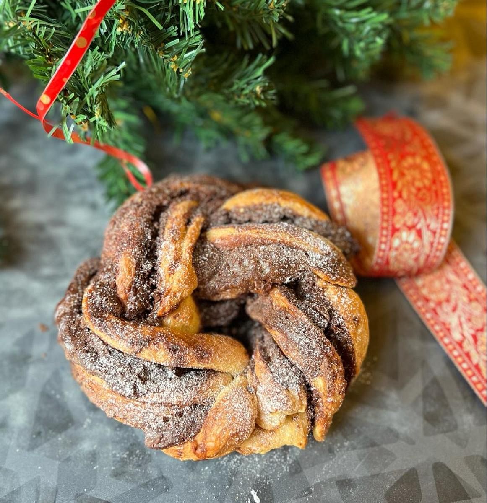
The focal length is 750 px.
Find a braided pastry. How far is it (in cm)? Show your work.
Pixel: (217, 317)
Endpoints: (58, 312), (368, 327)
Apparent span = sqrt((368 - 58)^2 + (327 - 312)^2) = 310 px
True span ≈ 16.5 cm
Distance from the camera = focal length * true span / apparent span = 750 * 16.5 / 310 = 39.9 cm
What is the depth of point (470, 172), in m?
0.53
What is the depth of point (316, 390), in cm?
39.3
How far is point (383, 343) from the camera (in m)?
0.47
